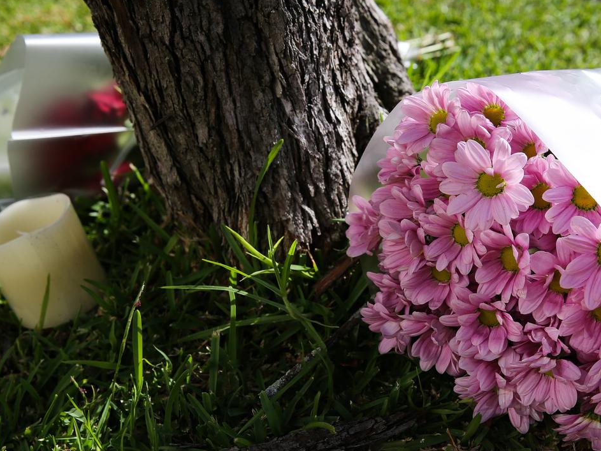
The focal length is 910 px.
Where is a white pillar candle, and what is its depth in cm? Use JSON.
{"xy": [39, 258], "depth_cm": 76.9}
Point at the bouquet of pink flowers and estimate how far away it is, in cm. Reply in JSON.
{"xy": [519, 278], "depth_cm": 56.8}
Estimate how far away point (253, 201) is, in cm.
71.1
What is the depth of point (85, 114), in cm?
89.8
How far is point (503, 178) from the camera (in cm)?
55.8
